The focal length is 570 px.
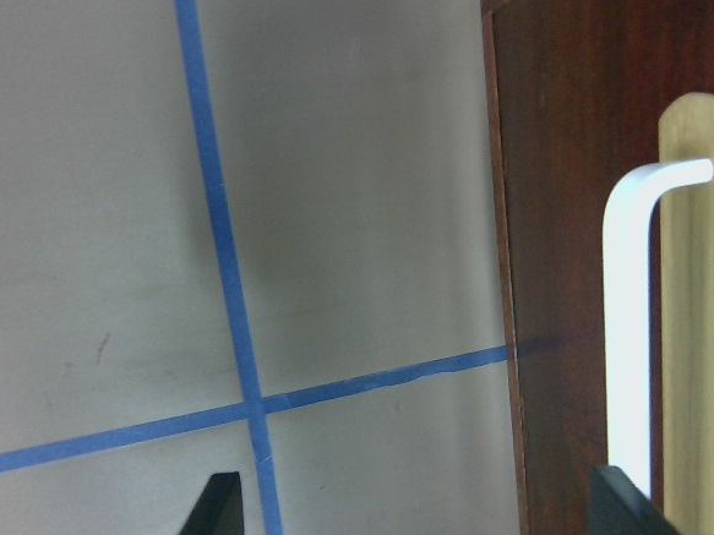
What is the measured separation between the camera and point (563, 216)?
0.895ft

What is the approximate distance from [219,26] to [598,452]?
28.5cm

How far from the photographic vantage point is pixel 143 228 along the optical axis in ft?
0.967

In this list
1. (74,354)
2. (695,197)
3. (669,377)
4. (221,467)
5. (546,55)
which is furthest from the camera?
(221,467)

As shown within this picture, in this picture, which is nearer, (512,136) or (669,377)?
(669,377)

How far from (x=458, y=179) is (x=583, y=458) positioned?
167 mm

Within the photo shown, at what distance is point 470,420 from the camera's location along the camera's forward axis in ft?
1.172

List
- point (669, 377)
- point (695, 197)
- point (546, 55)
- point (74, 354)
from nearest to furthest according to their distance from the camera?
1. point (695, 197)
2. point (669, 377)
3. point (546, 55)
4. point (74, 354)

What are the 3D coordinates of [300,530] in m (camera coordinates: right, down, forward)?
(-0.034, 0.158, 0.339)

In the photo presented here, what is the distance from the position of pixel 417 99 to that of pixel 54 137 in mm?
188

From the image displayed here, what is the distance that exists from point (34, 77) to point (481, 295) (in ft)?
0.866

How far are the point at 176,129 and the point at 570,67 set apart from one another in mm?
191

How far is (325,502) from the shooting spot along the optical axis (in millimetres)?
340

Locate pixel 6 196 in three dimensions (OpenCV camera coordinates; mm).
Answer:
(-169, -34, 278)

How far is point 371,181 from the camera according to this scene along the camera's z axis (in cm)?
32.1

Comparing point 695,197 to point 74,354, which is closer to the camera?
point 695,197

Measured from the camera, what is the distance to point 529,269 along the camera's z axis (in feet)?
1.032

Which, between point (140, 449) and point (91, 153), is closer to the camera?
point (91, 153)

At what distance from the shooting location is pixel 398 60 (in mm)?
315

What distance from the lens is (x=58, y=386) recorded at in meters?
0.295

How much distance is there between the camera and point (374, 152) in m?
0.319

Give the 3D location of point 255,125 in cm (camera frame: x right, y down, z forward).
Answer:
(-5.3, -7.5, 30.1)

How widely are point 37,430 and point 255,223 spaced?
155 mm
